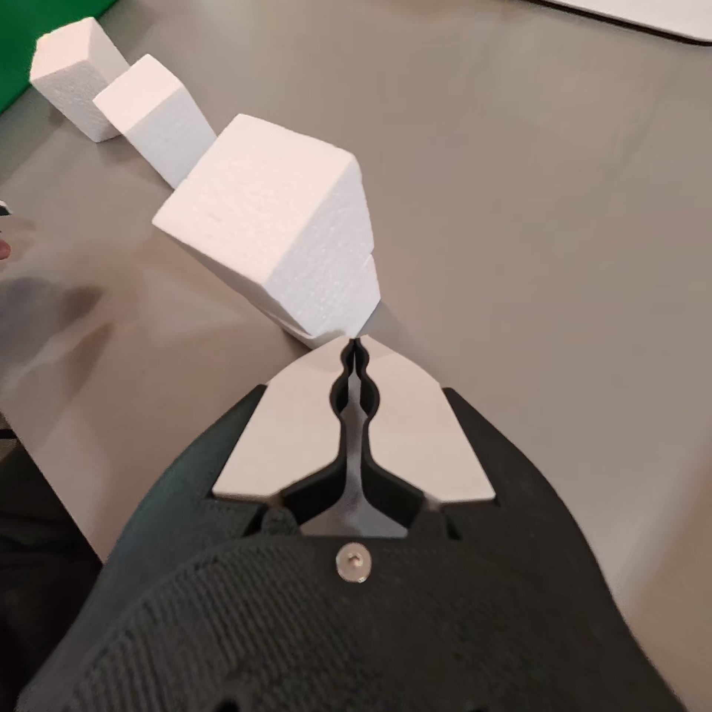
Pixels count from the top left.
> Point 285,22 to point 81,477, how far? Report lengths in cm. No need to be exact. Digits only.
39
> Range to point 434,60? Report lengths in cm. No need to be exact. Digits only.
22
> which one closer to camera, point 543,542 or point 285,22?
point 543,542
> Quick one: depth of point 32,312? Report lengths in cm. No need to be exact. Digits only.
22
